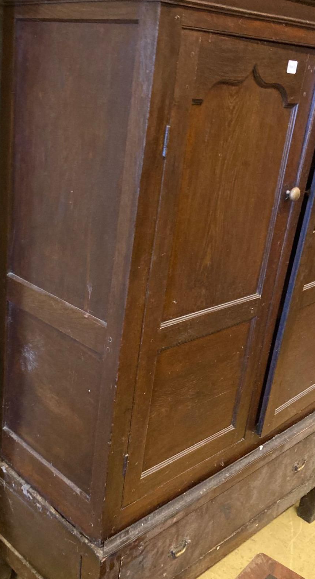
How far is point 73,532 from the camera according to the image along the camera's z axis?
4.16 feet

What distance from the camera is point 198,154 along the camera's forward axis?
106 cm

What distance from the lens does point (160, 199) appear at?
3.31 ft

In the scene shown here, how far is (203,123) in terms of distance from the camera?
1.04 metres

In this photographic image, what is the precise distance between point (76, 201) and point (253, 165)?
38 centimetres

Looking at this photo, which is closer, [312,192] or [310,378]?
[312,192]

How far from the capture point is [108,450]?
44.9 inches

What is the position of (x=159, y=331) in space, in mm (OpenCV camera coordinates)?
(4, 85, 1124)

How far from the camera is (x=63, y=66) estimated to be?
1.09 meters

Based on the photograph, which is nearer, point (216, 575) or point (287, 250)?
point (287, 250)

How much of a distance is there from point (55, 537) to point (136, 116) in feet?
3.27

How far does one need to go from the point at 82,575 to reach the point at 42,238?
2.56 ft

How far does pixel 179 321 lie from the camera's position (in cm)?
116

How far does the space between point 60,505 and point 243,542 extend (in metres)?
0.70

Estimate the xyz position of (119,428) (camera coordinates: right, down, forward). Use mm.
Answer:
(-78, 289, 1141)

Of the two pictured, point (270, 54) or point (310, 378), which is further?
point (310, 378)

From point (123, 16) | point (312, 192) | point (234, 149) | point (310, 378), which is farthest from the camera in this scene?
point (310, 378)

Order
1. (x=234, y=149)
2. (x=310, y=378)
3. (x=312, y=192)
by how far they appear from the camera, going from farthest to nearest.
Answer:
(x=310, y=378) → (x=312, y=192) → (x=234, y=149)

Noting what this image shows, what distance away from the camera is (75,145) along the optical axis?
1.10 meters

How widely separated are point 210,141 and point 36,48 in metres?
0.41

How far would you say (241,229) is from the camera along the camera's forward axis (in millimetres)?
1225

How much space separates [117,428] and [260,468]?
2.21 feet

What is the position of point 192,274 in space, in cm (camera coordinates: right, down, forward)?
(7, -3, 116)
